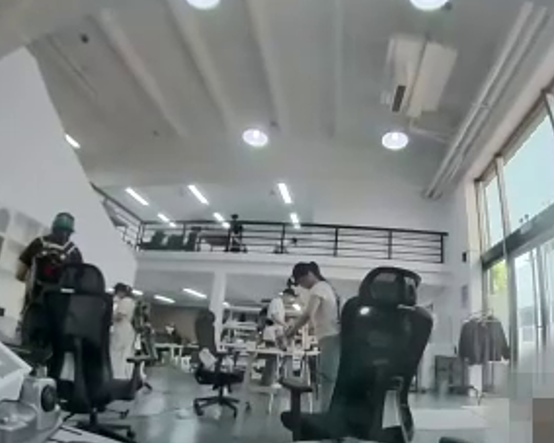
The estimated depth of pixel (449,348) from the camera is 16.3ft.
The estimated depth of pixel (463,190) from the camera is 19.2ft.
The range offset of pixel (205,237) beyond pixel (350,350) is 21.9ft.
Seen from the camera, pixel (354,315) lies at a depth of 3.5ft.
